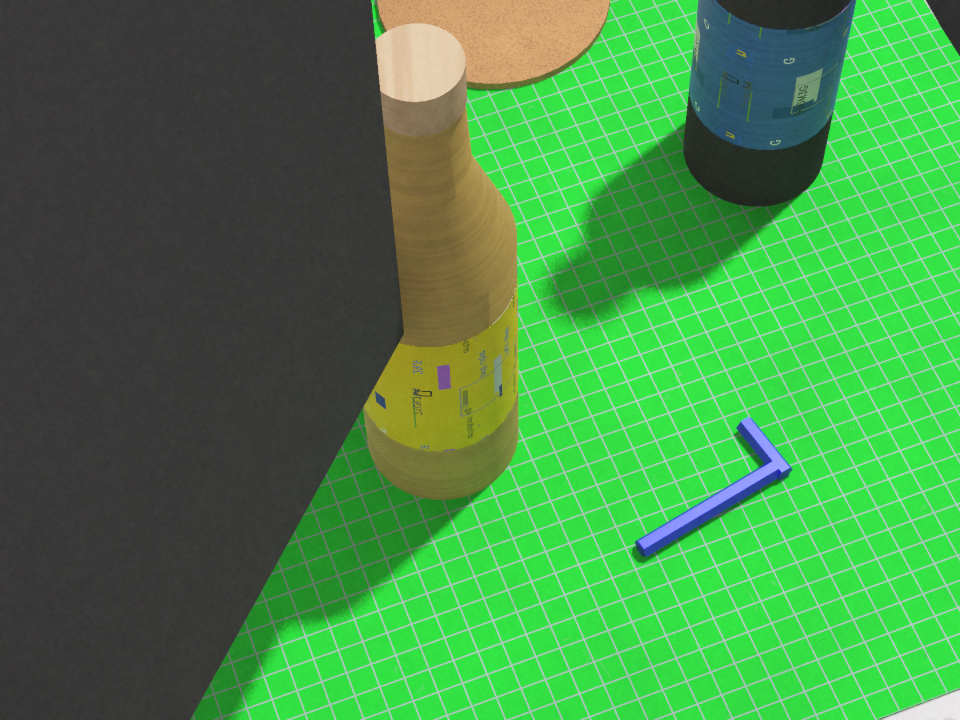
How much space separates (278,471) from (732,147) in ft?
0.98

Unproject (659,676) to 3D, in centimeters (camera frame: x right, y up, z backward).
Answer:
(6.6, -11.7, -76.9)

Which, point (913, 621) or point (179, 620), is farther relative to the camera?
point (913, 621)

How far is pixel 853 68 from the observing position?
91.2cm

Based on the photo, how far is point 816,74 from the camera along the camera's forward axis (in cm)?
80.6

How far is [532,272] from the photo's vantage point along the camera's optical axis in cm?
86.1

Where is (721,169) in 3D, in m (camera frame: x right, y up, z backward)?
(0.100, 0.079, -0.862)

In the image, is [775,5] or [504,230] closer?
[504,230]

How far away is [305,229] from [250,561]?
0.12 metres

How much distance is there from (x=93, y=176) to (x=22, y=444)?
0.06 meters

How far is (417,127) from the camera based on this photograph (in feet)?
2.06

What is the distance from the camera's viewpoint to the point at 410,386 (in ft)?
2.41

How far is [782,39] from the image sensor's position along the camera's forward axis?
782mm

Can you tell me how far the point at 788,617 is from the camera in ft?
2.56

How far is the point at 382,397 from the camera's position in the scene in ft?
2.47

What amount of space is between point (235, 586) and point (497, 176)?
1.009 ft

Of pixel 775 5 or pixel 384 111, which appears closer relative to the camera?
pixel 384 111

